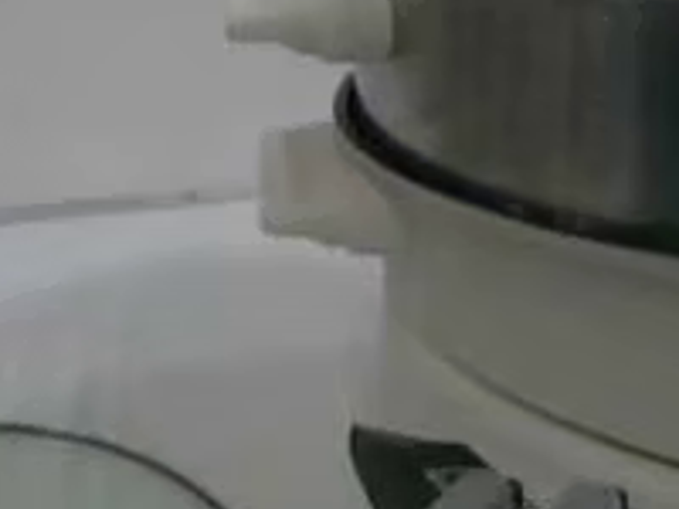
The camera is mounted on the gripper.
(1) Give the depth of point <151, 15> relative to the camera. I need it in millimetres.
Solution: 675 millimetres
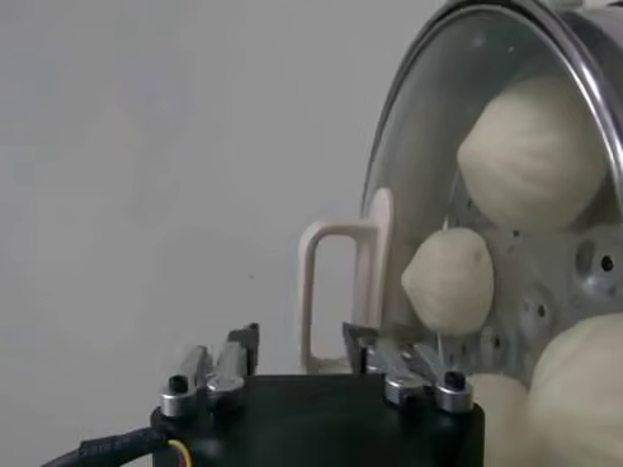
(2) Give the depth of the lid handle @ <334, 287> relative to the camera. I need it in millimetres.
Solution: 583 millimetres
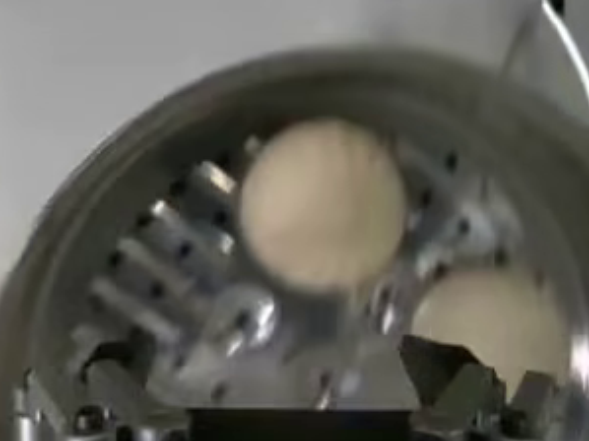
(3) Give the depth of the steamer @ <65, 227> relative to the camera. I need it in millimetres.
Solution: 268 millimetres
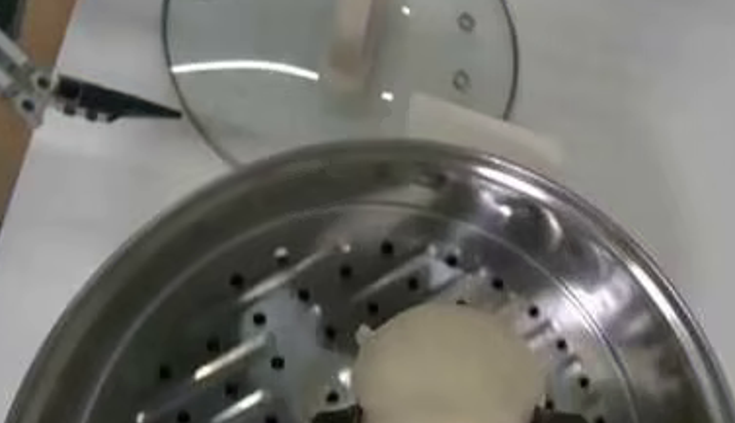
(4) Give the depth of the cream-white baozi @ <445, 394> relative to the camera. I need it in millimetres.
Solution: 222 millimetres
